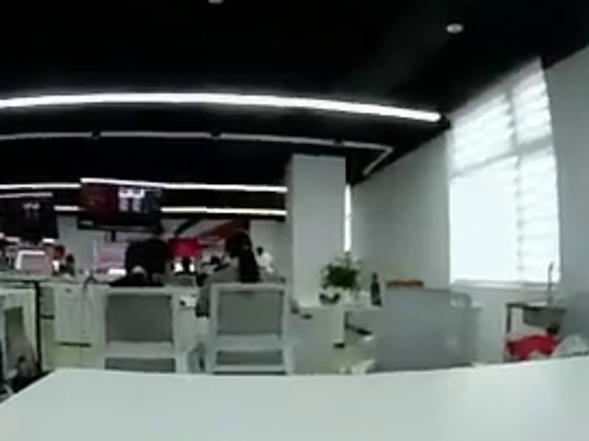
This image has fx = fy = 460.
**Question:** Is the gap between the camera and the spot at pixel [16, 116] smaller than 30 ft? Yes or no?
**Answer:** yes

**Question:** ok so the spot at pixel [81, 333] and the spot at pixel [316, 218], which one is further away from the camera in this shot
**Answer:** spot at pixel [316, 218]

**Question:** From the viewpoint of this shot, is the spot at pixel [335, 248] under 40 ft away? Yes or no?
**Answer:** yes

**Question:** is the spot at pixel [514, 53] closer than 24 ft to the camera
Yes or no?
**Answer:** yes

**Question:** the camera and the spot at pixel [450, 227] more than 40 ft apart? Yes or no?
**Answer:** no

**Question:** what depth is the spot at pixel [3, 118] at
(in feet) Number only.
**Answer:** 15

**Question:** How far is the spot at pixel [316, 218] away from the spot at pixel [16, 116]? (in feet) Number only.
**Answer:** 13

